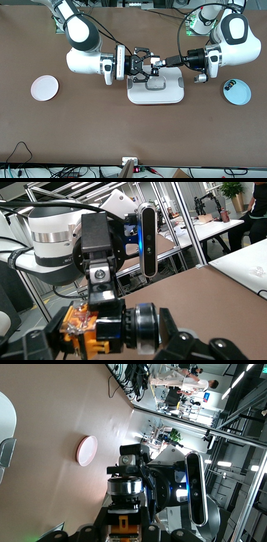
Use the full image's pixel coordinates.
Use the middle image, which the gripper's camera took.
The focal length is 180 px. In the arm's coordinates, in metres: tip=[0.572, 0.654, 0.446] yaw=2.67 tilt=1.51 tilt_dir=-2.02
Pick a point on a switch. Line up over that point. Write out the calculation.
Switch: at (141, 329)
Spot straight below the gripper: (116, 313)
Offset right in the image: about 0.023 m
Offset up in the image: about -0.040 m
Image right, in the arm's axes = (cos(yaw), sin(yaw)) = (cos(2.67), sin(2.67)) = (-0.891, 0.454)
Image up, in the arm's axes = (-sin(yaw), cos(yaw)) = (-0.454, -0.891)
Move = offset right * image right + offset up * image up = 0.023 * (-0.891, 0.454) + (-0.040) * (-0.454, -0.891) = (-0.002, 0.046) m
New position = tip + move = (0.572, 0.654) + (-0.002, 0.046) = (0.570, 0.700) m
Distance to move = sqrt((-0.002)^2 + 0.046^2) = 0.046 m
Already lined up (within 0.02 m)? 0.046 >= 0.02, so no
